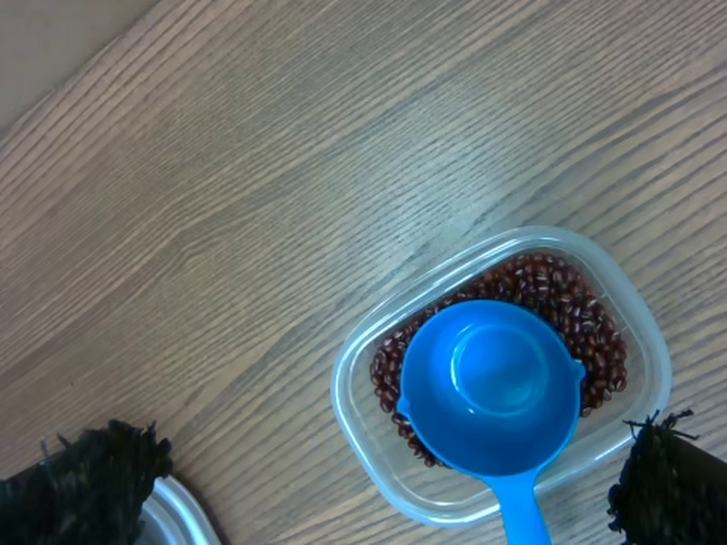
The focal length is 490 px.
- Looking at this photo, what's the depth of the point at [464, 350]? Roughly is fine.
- Roughly 11 inches
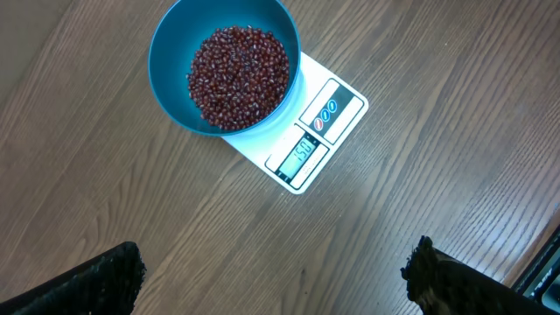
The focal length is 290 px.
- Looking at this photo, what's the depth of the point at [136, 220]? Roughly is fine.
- Roughly 16 inches
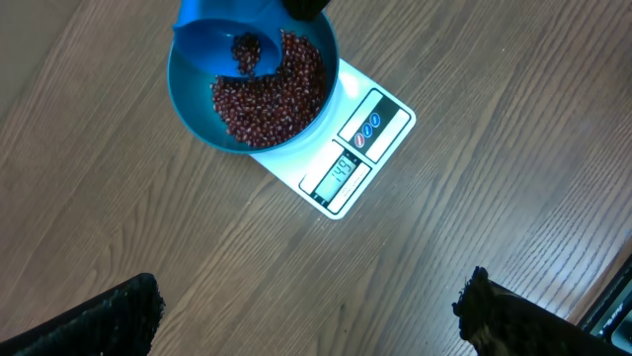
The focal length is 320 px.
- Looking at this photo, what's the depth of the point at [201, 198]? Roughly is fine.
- Roughly 16 inches
